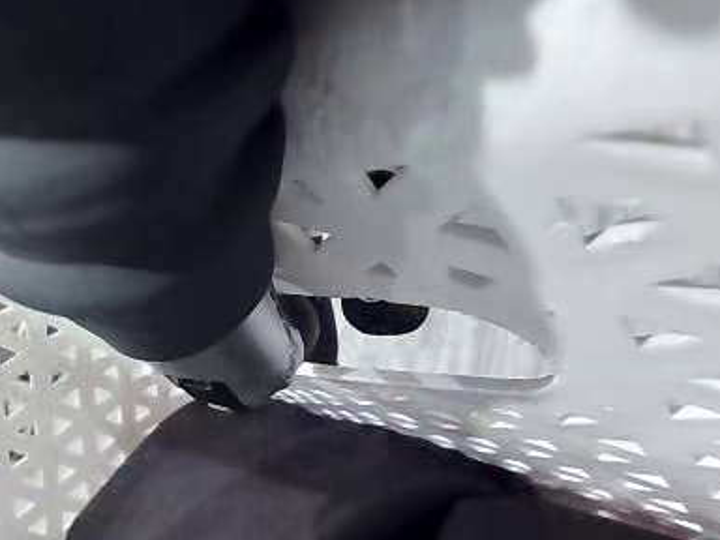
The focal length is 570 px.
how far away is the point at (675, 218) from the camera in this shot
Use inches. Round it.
About 2in from the camera.

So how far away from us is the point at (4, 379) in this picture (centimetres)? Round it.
I'd say 18cm.

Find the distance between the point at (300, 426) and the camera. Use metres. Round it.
Maybe 0.18m.

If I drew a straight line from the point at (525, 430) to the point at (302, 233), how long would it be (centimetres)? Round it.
It comes to 7cm.

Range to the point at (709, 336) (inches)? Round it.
Around 3in.

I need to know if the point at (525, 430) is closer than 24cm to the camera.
yes

